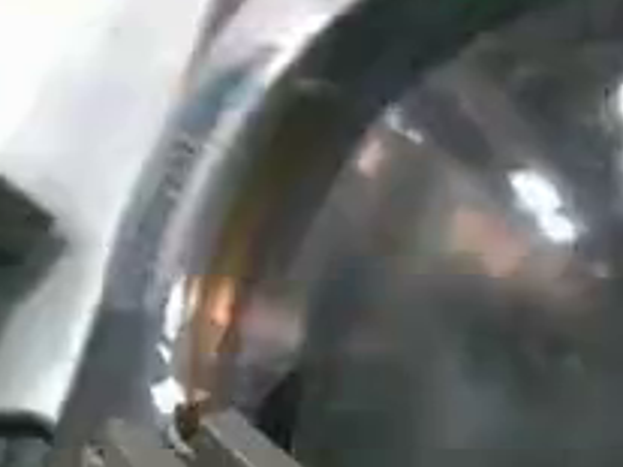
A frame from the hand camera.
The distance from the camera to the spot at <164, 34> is 73 in.
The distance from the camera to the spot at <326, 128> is 20 in.
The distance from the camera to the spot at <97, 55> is 77 in.
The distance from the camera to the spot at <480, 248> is 19 in.
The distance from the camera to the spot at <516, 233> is 19 in.
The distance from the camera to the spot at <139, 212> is 21 in.
